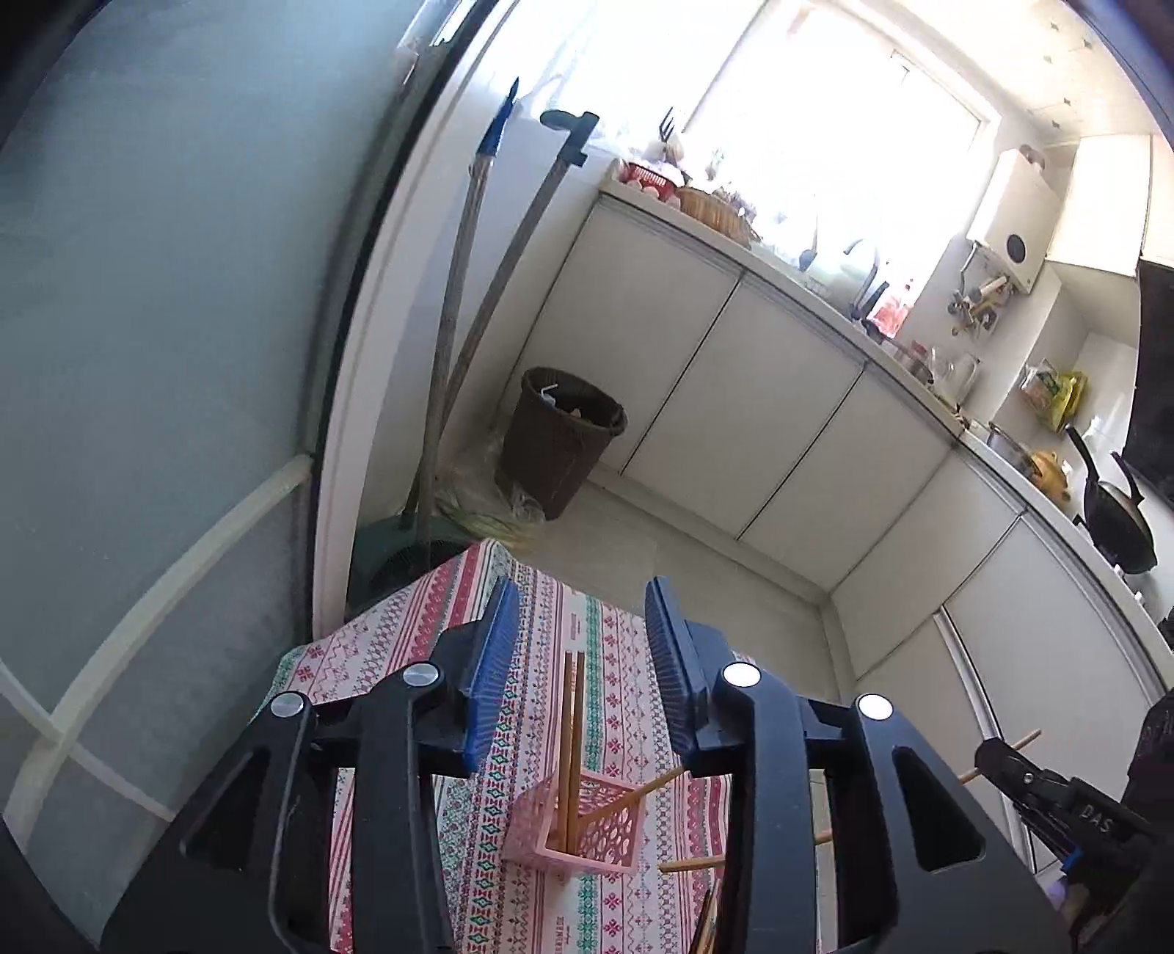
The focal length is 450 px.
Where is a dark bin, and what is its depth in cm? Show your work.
Location: (552, 448)
Edges: (511, 418), (594, 465)
Apparent size = √((594 - 511)² + (465 - 418)²) = 95 px
Physical size ≈ 21.2 cm
Distance from the camera = focal length × physical size / apparent size = 450 × 21.2 / 95 = 100.4 cm
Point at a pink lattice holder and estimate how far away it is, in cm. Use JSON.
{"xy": [609, 842], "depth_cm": 26.9}
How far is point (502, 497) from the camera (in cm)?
100.4
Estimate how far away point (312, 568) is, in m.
0.34
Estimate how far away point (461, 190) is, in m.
0.40
